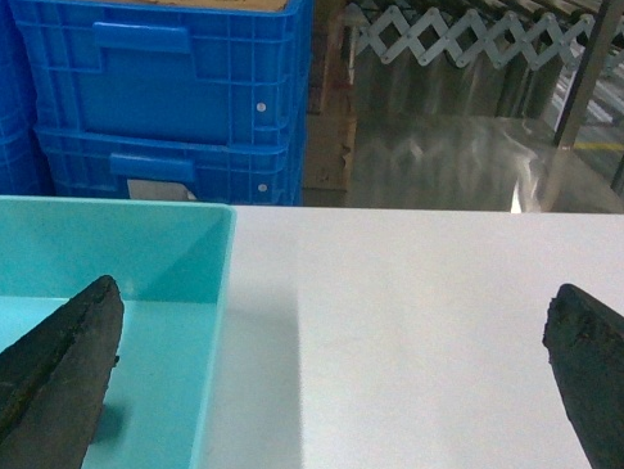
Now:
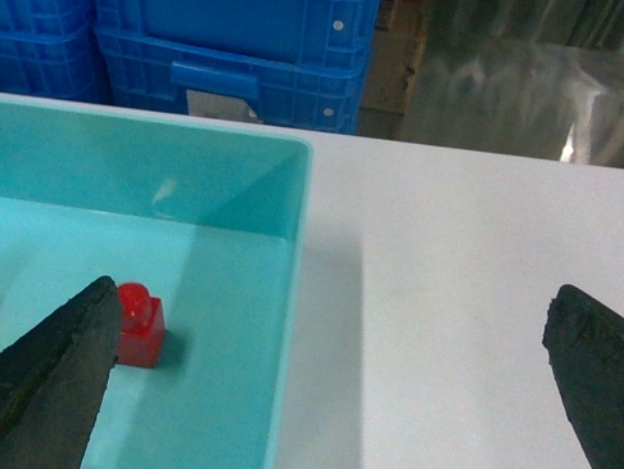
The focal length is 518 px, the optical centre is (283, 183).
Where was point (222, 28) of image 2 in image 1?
[156, 119]
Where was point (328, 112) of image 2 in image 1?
[262, 188]
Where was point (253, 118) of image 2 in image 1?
[193, 201]
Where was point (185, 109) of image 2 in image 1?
[126, 197]
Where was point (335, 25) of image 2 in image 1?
[258, 107]
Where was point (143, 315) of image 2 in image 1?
hidden
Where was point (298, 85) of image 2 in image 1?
[231, 165]
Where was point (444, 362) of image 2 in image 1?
[381, 406]
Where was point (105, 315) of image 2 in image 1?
on the gripper
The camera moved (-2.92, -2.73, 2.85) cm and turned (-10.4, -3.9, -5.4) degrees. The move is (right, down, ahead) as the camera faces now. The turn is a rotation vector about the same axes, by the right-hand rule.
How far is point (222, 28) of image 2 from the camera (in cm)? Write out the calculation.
Same point in image 1: (156, 119)
Lens distortion: small
Corrected for the turn = (156, 119) rotated by (10.4, 3.9, 5.4) degrees = (200, 11)
Parallax in x = 200 - 222 = -22 px
Pixels from centre = 200 - 283 = -83 px
Depth = (focal length × move right - pixels from centre × move ahead) / parallax = (518 × (-2.92) - (-83) × 2.85) / (-22) = (-1512.56 - (-236.55)) / (-22) = -1276.01 / (-22) = 58.0 cm
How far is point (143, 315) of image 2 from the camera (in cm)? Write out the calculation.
Same point in image 1: hidden, so can't triangulate
Estimated depth ≈ 31.3 cm
